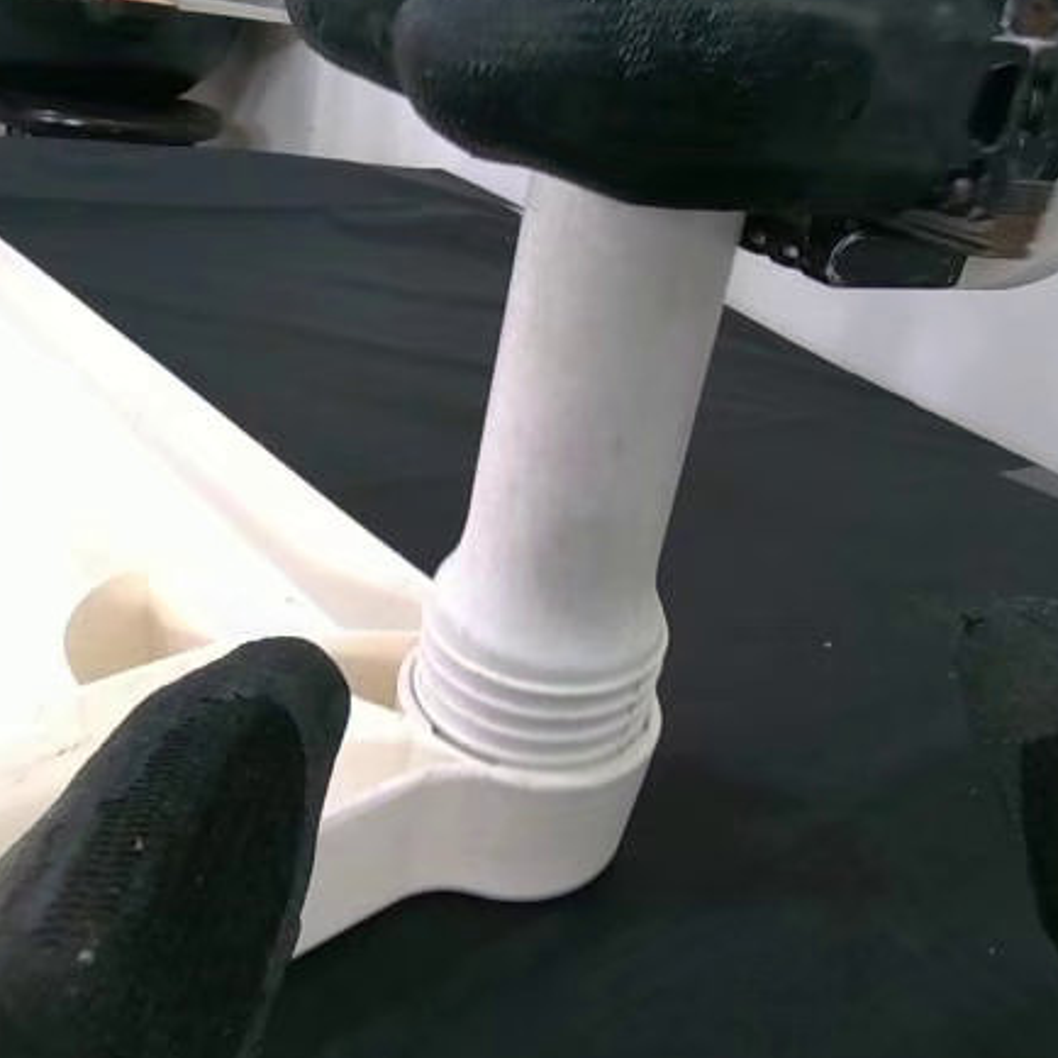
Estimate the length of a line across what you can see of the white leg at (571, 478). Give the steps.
Actual span ≈ 3.4 cm
Opposite edges: (480, 460), (671, 499)
Span in pixels = √((671 - 480)² + (499 - 460)²) = 195 px
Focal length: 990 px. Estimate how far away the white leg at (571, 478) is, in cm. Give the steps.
Depth = focal length × actual span / span in pixels = 990 × 3.4 / 195 = 17.3 cm
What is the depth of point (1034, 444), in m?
0.535
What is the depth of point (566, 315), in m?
0.150
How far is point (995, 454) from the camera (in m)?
0.521
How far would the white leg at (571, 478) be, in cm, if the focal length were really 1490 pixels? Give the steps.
Depth = focal length × actual span / span in pixels = 1490 × 3.4 / 195 = 26.0 cm
